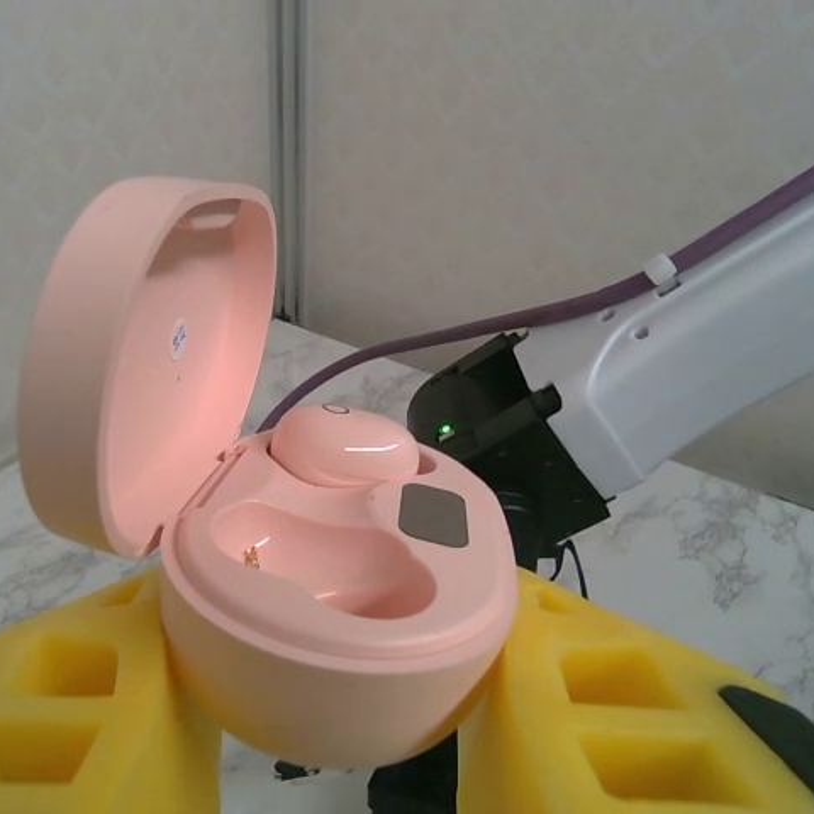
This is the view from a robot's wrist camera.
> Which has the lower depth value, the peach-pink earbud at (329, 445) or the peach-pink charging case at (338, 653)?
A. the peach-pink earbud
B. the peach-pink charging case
B
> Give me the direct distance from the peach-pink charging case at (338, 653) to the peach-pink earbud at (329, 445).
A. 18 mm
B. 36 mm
B
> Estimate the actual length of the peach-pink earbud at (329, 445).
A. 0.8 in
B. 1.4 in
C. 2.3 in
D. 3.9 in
A
